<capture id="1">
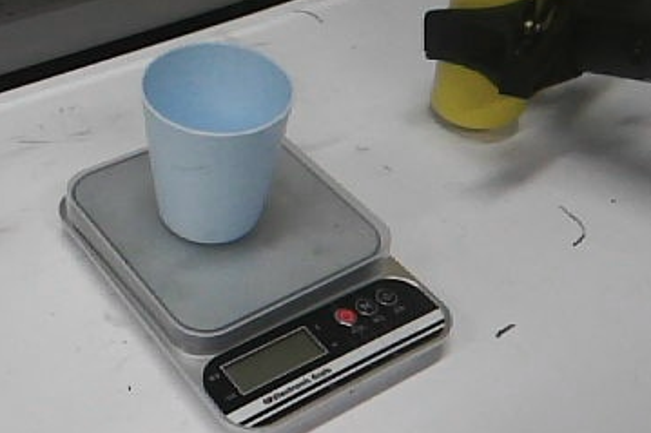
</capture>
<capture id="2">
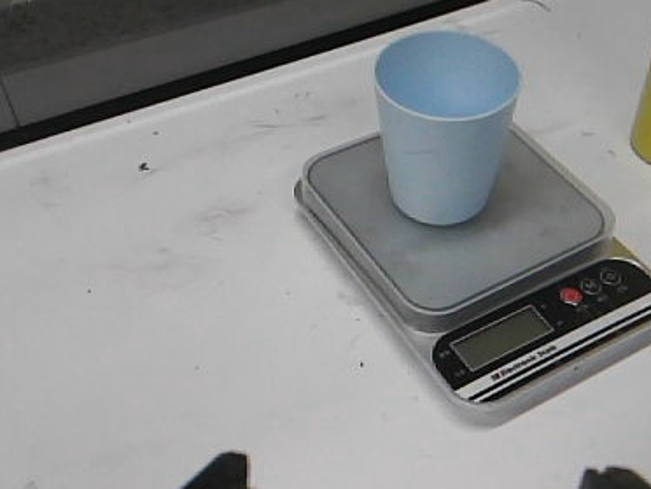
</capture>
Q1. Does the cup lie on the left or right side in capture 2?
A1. right

